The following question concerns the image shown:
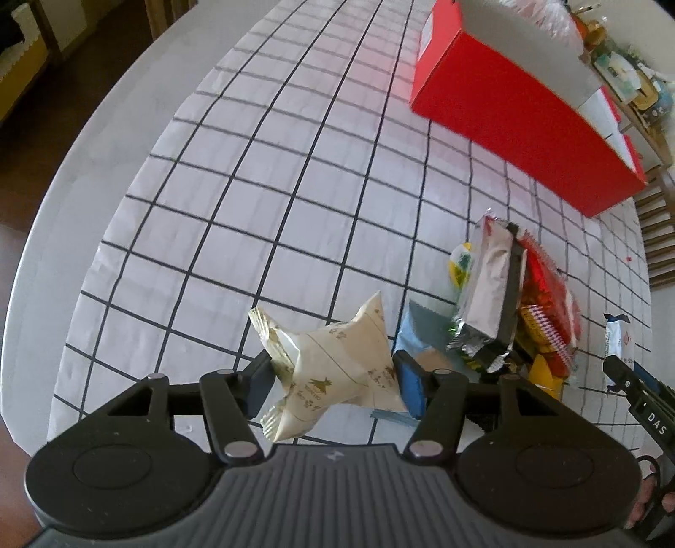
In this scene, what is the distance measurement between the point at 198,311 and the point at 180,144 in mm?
127

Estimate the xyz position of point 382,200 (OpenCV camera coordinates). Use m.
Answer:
(0.036, -0.058, 0.225)

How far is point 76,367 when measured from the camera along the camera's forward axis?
0.484ft

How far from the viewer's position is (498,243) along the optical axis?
0.670 ft

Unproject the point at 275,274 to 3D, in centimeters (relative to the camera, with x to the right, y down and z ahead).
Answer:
(-3.6, -0.3, 19.3)

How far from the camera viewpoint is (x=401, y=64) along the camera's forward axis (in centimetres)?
28.1

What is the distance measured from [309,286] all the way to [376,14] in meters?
0.384

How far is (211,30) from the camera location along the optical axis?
0.791ft

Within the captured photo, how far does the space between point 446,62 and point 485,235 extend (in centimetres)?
14.1

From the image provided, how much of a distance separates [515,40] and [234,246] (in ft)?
1.425

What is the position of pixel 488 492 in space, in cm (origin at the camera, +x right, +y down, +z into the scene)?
(2.8, 3.9, 4.3)

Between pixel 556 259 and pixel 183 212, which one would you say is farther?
pixel 556 259

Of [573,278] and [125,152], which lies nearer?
[125,152]

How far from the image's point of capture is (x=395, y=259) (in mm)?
215

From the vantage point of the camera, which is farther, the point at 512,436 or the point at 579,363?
the point at 579,363

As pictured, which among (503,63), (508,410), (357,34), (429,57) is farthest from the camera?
(357,34)

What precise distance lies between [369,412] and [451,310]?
0.092 metres

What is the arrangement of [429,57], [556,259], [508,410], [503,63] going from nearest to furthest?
[508,410] → [503,63] → [429,57] → [556,259]

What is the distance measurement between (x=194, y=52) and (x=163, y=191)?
0.169 metres

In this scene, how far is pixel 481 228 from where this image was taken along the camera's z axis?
0.696 ft

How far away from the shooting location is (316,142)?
22.5 centimetres

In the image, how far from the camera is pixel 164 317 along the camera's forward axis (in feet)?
0.560

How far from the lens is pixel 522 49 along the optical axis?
28.3 centimetres
